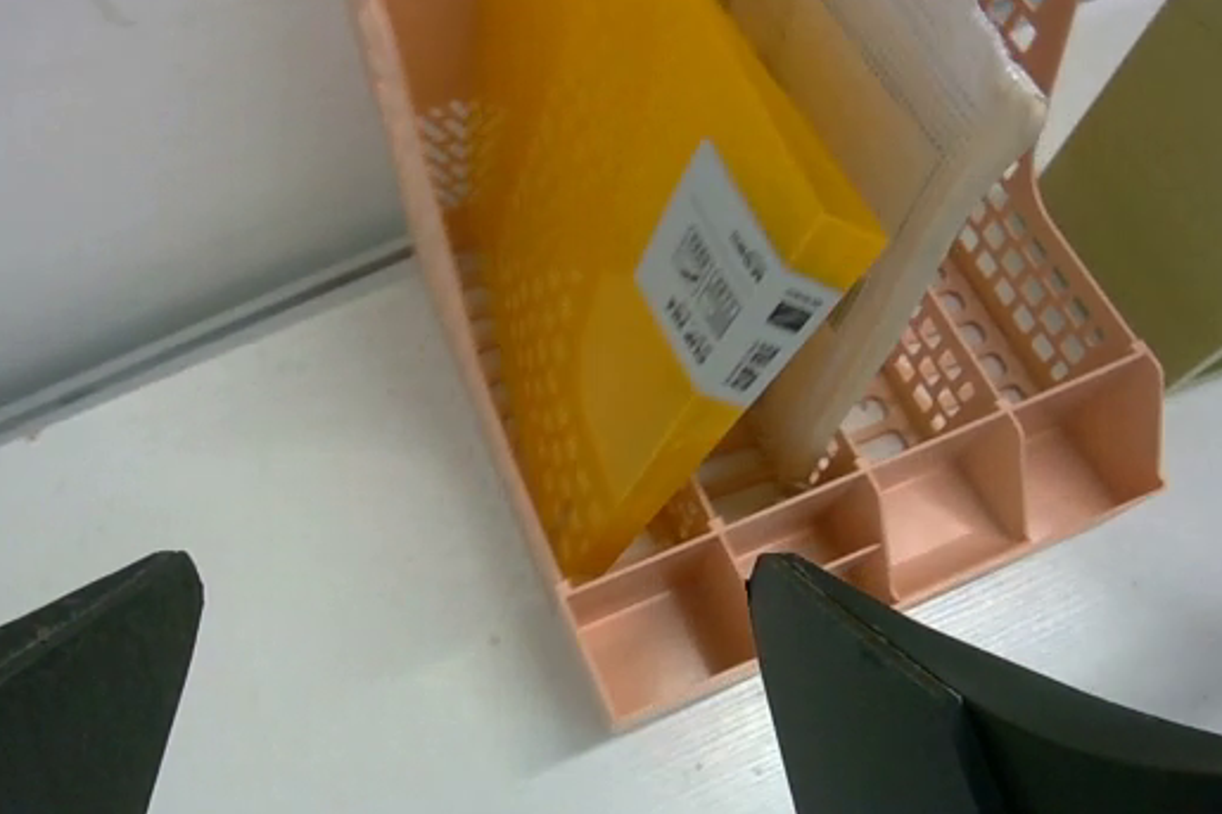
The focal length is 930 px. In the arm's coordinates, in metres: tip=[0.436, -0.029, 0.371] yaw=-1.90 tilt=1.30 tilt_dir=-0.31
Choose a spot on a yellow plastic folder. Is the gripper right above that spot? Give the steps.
Yellow plastic folder: at (672, 231)
Spot straight below the gripper: (540, 783)
Gap right in the image ≈ 0.056 m
Gap up in the image ≈ 0.158 m
Image right, in the arm's axes = (cos(yaw), sin(yaw)) = (cos(-1.90), sin(-1.90)) = (-0.323, -0.946)
Image up, in the arm's axes = (-sin(yaw), cos(yaw)) = (0.946, -0.323)
Move = gap right × image right + gap up × image up = 0.056 × (-0.323, -0.946) + 0.158 × (0.946, -0.323) = (0.131, -0.104) m
Goal = tip + move = (0.436, -0.029) + (0.131, -0.104) = (0.567, -0.133) m
Length of the move = √(0.131² + (-0.104)²) = 0.167 m
Lined up (within 0.02 m)? 0.167 ≥ 0.02, so no
